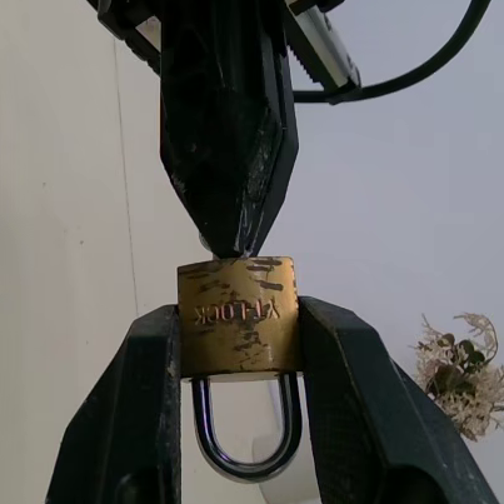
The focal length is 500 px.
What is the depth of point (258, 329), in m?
0.093
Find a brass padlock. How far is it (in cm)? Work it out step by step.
Pixel: (236, 303)
Edge pixels: (236, 259), (245, 480)
Span in the image = sqrt((245 - 236)**2 + (480 - 259)**2) = 221 px
True span ~ 4.3 cm
Distance from the camera = focal length * true span / span in the image = 500 * 4.3 / 221 = 9.7 cm
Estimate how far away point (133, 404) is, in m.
0.068
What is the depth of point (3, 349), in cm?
22.0
